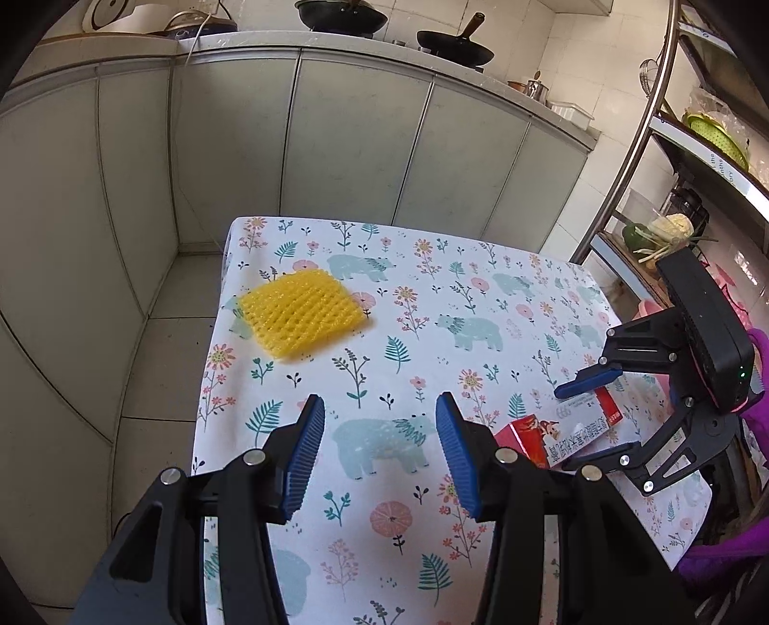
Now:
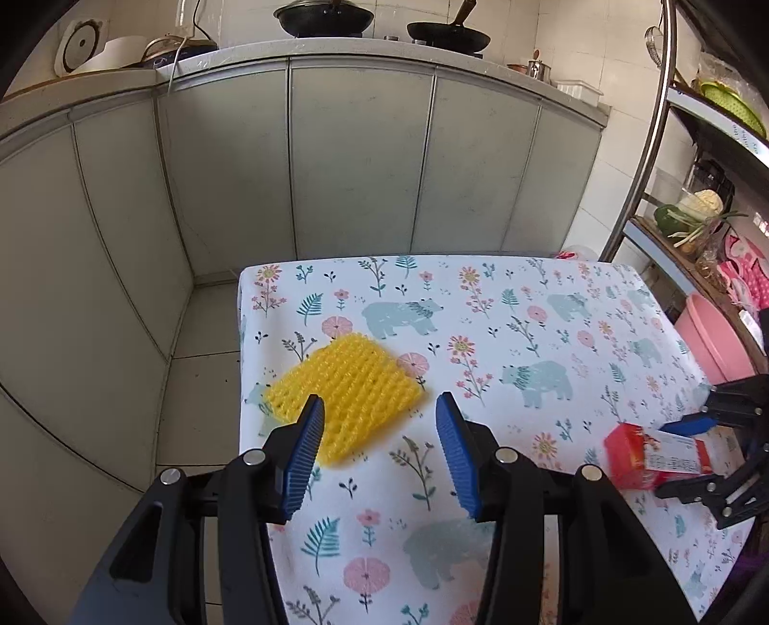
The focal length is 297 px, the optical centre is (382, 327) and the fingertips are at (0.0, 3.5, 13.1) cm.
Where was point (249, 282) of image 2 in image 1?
[239, 228]
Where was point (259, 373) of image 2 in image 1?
[237, 289]
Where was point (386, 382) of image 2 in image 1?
[336, 303]
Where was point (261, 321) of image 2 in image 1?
[244, 255]
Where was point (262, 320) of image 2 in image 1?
[246, 254]
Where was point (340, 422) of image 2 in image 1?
[295, 324]
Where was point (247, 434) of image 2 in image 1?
[218, 332]
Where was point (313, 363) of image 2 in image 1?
[281, 281]
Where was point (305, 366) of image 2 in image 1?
[275, 282]
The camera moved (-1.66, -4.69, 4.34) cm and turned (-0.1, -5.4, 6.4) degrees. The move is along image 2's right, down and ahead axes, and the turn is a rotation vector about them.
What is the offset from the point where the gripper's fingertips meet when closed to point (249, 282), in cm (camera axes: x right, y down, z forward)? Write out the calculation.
Match in image 1: (239, 228)
Lens distortion: too large to triangulate
Estimated depth ≈ 22.7 cm
Right of the camera ≈ -11.0 cm
Down from the camera ≈ -3.7 cm
Offset = (right, down, depth) − fingertips = (-11.0, -3.7, 22.7) − (0.0, 3.5, 13.1) = (-11.0, -7.2, 9.6) cm
Between the fingers? no
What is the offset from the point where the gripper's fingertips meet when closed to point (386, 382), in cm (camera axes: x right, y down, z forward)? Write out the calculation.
Match in image 1: (336, 303)
Lens distortion: small
Without the rotation = (336, 303) rotated by (0.1, 5.4, -6.4) degrees = (362, 306)
Parallax in y = 306 − 382 = -76 px
Pixels from centre = 306 − 327 = -21 px
Depth = (focal length × move down − pixels from centre × move ahead) / parallax = (297 × (-4.69) − (-21) × 4.34) / (-76) = (-1392.93 − (-91.14)) / (-76) = -1301.79 / (-76) = 17.1 cm
Right of the camera = (x − centre x) × depth / focal length = (386 − 382) × 17.1 / 297 = 0.2 cm
Down from the camera = (y − centre y) × depth / focal length = (382 − 327) × 17.1 / 297 = 3.2 cm
Offset = (right, down, depth) − fingertips = (0.2, 3.2, 17.1) − (0.0, 3.5, 13.1) = (0.2, -0.3, 4.0) cm
Between the fingers? no
